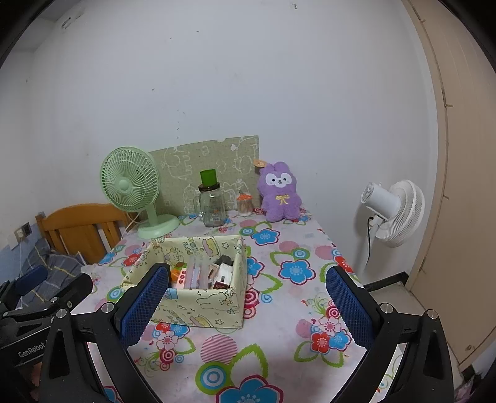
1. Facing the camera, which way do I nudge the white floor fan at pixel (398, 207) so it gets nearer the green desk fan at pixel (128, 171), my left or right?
right
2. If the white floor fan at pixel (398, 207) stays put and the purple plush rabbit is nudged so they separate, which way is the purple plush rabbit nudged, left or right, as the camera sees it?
left
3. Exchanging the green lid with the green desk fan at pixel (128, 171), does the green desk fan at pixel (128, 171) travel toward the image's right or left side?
right
